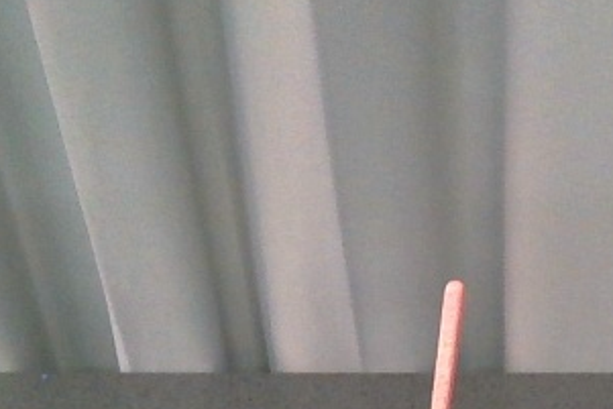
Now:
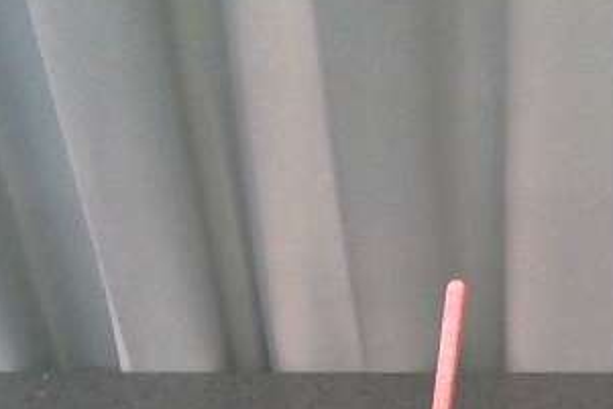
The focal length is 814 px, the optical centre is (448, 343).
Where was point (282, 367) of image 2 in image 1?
[280, 367]
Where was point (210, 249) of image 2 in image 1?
[209, 250]
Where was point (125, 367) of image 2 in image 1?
[124, 368]
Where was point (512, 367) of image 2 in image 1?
[510, 367]
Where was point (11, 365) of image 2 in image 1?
[9, 366]
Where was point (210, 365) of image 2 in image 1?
[209, 365]
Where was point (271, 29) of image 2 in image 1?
[270, 31]
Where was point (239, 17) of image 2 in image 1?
[237, 18]
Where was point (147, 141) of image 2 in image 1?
[146, 142]
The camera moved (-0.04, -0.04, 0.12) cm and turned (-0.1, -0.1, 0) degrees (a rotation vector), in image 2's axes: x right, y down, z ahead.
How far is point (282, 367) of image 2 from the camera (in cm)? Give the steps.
Same point in image 1: (280, 367)
Lens distortion: small
Corrected for the turn = (280, 367) rotated by (0.1, 0.1, 0) degrees = (281, 366)
Disparity in x = 281 − 282 = -1 px, too small to triangulate
Depth ≈ 69.1 cm
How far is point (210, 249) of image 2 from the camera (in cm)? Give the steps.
Same point in image 1: (209, 250)
Lens distortion: small
Corrected for the turn = (209, 250) rotated by (0.1, 0.1, 0) degrees = (210, 249)
Disparity in x = 210 − 210 = 0 px, too small to triangulate
Depth ≈ 64.8 cm
